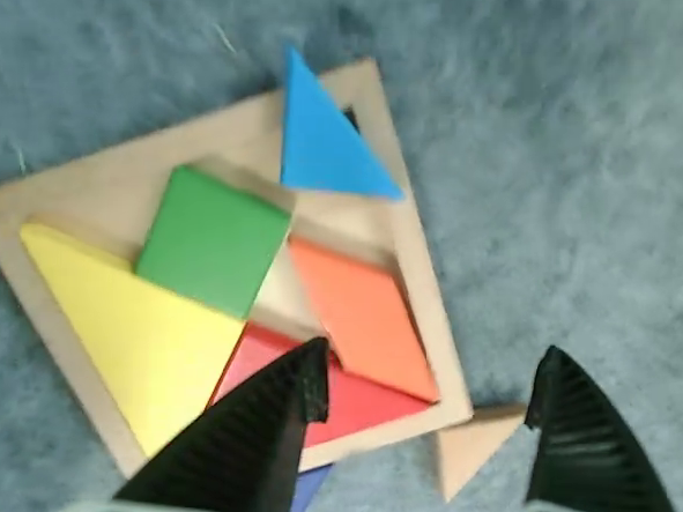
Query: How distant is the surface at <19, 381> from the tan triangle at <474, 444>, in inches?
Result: 6.1
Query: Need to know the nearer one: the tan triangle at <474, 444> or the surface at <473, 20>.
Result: surface at <473, 20>
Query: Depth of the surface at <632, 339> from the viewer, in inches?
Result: 7.2
